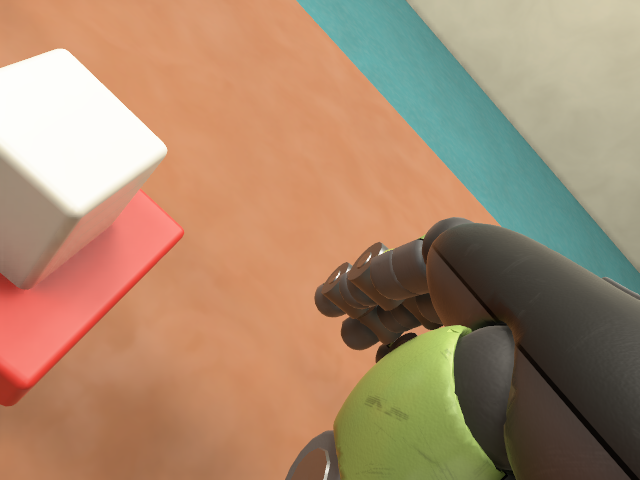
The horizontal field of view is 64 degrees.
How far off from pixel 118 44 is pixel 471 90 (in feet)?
13.115

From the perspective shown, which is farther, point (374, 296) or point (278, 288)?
point (278, 288)

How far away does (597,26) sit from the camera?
366.5cm

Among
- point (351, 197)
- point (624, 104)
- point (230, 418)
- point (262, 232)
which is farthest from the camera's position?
point (624, 104)

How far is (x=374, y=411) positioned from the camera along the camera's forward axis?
91mm

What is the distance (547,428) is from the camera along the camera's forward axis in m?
0.069

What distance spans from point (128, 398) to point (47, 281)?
123 mm

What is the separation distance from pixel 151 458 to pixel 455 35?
14.133 ft

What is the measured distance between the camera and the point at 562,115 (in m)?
4.065

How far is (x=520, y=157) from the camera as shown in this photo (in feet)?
12.865

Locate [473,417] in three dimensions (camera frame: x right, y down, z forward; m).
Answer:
(0.025, 0.029, 0.083)

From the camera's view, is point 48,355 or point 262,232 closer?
point 48,355

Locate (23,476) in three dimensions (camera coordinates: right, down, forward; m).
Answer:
(-0.100, 0.080, 0.174)

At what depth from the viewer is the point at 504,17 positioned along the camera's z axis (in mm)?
3828

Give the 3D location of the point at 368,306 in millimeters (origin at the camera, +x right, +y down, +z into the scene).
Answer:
(17, 24, 183)

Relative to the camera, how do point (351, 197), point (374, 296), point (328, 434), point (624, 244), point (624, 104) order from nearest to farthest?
point (328, 434) < point (374, 296) < point (351, 197) < point (624, 104) < point (624, 244)

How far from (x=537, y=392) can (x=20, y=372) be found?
0.285 feet

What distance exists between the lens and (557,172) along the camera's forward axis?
14.177ft

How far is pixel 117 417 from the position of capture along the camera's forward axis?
20.3 centimetres

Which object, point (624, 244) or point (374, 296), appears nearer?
point (374, 296)

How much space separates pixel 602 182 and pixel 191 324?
4690 millimetres

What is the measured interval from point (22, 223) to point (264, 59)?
0.355 meters

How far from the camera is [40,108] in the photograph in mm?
87
